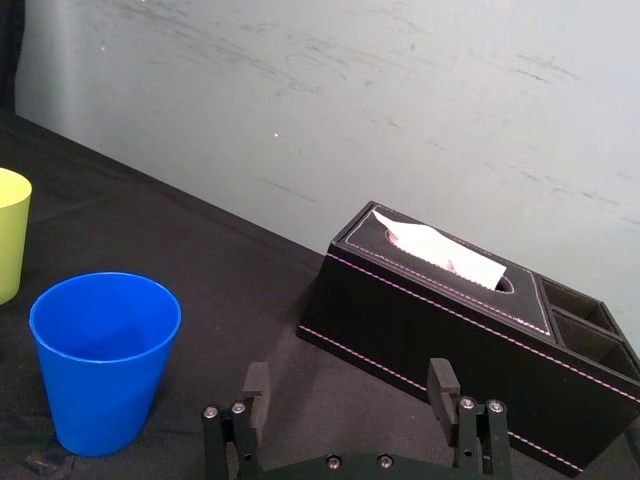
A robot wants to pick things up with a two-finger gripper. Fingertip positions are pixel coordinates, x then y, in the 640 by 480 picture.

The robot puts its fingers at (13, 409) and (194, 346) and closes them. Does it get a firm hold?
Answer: Yes

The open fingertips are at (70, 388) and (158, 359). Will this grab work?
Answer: No

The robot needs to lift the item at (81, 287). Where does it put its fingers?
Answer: [[1, 362], [195, 351]]

